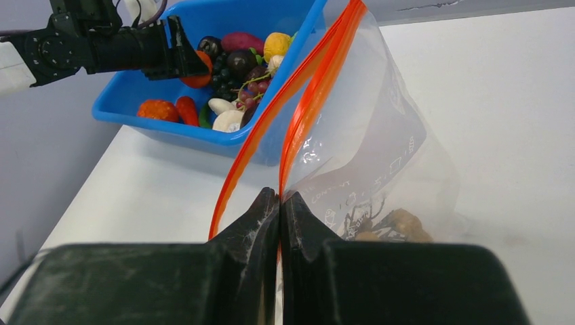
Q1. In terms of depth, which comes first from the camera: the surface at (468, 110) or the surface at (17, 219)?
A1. surface at (468, 110)

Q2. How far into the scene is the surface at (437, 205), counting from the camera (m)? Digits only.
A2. 0.330

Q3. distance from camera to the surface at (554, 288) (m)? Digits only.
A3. 0.266

